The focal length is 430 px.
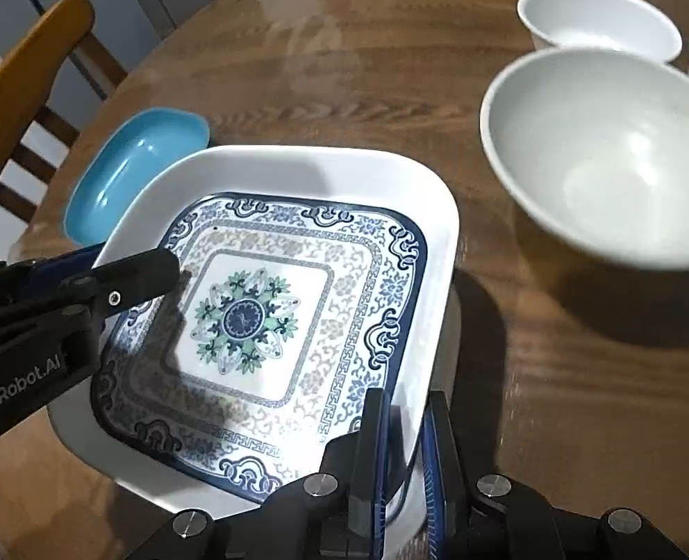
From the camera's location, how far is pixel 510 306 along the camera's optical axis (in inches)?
7.49

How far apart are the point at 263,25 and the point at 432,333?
419 mm

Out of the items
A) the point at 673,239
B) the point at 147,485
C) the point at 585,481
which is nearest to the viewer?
the point at 147,485

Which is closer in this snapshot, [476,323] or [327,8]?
[476,323]

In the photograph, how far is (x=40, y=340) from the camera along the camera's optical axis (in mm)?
82

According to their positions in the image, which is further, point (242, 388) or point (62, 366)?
point (242, 388)

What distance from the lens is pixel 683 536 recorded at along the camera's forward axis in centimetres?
11.6

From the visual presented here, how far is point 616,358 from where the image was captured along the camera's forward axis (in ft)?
0.536

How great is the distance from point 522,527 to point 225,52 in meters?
0.459

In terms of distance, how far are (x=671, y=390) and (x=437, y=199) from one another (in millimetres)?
139

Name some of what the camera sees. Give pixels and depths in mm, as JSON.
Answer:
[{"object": "large white bowl", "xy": [621, 158], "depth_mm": 196}, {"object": "medium white bowl", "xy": [597, 15], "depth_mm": 237}, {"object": "blue plate", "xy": [135, 158], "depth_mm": 328}]

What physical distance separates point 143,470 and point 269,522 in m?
0.090

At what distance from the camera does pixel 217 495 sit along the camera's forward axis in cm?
12.3

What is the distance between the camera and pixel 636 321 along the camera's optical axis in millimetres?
167

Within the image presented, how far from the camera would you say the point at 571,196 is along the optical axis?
19.9 cm

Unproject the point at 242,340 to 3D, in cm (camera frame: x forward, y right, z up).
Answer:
(14.9, -3.7, -2.1)

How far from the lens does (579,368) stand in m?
0.167

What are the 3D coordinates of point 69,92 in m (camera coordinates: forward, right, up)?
(1.133, -0.955, 0.630)
